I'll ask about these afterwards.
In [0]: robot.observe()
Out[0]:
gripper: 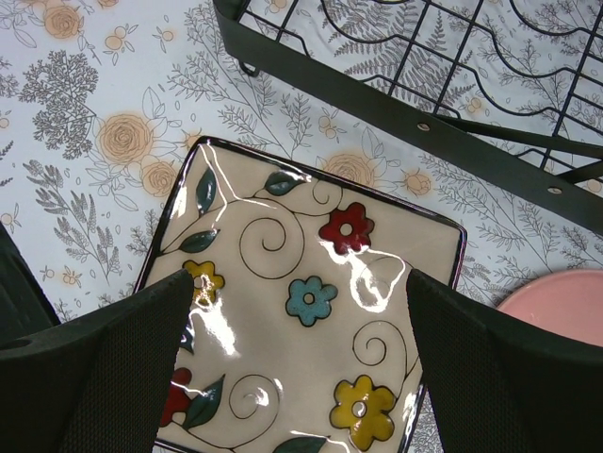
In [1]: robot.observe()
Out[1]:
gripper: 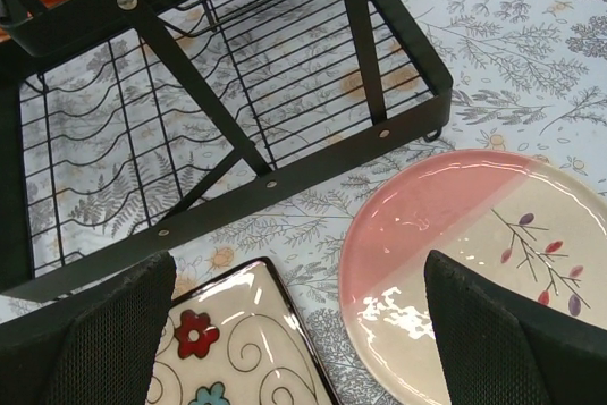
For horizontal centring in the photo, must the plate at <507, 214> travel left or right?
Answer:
Left
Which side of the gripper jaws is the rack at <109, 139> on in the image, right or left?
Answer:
Left
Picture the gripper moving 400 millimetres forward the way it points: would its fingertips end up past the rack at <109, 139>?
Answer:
Yep
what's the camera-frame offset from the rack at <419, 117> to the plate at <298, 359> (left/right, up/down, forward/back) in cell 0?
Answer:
Left by 75 millimetres, down by 161 millimetres and forward by 37 millimetres
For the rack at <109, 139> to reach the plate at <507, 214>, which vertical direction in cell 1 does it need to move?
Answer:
Down
